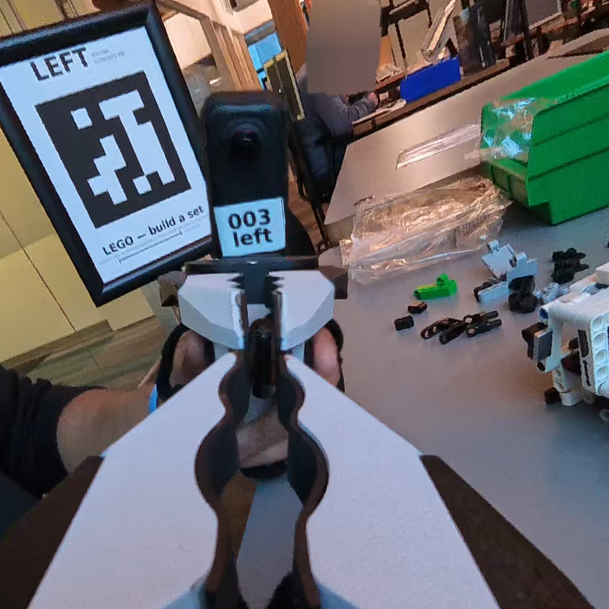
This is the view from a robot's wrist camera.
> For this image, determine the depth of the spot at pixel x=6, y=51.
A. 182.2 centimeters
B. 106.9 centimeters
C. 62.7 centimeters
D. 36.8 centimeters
C.
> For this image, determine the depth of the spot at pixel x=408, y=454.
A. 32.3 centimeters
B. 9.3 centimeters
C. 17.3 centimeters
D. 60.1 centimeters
B.
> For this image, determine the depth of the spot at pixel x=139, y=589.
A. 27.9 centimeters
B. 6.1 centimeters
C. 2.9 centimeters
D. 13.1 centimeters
B.
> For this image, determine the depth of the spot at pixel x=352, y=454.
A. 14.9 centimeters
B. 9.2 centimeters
B.
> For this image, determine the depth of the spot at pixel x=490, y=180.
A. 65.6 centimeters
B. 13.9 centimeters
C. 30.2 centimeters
A.
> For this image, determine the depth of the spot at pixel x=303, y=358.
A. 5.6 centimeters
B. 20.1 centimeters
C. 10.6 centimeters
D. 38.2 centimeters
B.
